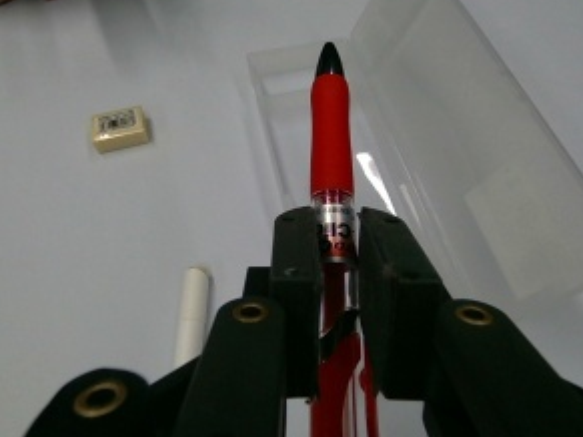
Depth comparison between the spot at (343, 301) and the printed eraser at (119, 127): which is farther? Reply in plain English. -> The printed eraser at (119, 127).
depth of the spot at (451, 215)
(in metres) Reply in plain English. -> Somewhere near 0.22m.
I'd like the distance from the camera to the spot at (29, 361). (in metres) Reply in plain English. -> The spot at (29, 361) sits about 0.21m away.
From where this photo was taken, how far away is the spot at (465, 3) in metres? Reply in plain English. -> 0.35m from the camera.
